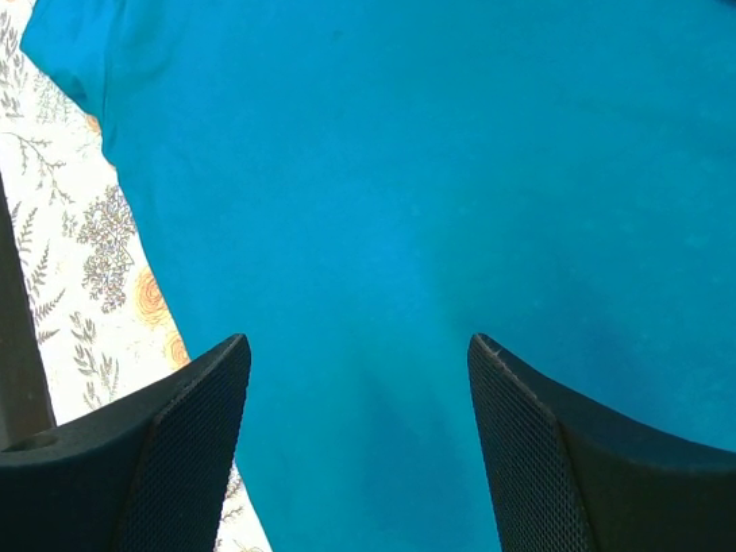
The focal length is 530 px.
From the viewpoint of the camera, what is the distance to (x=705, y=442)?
7.96 inches

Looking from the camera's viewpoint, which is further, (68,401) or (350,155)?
(68,401)

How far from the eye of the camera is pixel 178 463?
9.4cm

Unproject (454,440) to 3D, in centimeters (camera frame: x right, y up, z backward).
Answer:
(3.9, -7.5, -24.0)

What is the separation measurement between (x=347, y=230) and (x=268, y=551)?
0.171 meters

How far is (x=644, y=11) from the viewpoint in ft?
0.759

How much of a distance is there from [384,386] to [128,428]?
183 mm

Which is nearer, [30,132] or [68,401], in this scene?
[68,401]

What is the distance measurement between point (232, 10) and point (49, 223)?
19.7cm

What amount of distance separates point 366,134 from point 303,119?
0.042m

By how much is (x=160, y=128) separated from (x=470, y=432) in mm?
262

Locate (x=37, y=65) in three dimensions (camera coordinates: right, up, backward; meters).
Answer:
(-0.245, 0.156, -0.387)

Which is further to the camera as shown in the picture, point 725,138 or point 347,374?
point 347,374

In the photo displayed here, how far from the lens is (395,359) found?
0.257 metres

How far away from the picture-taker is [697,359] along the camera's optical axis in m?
0.207

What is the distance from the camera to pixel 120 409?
0.092 meters

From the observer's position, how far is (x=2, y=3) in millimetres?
435

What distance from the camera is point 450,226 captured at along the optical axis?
0.836 ft

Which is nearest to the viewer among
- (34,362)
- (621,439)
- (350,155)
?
(621,439)

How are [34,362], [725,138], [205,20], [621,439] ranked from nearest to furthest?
[621,439], [725,138], [205,20], [34,362]

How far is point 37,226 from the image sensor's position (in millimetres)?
378

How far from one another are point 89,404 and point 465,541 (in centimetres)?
24.5

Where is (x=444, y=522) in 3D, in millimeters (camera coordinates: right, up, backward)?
(34, -111, -237)
